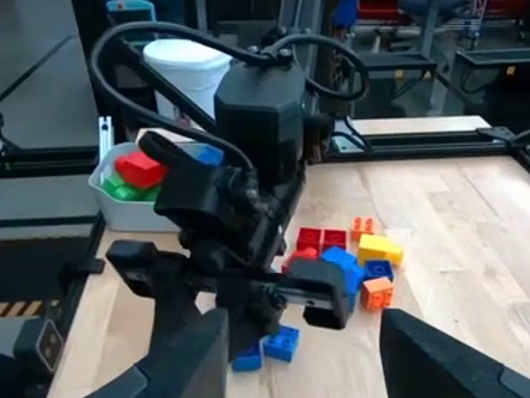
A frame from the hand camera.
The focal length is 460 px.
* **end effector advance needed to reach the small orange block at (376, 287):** 0.392 m
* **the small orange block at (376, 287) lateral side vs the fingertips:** right
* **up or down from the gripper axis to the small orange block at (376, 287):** down
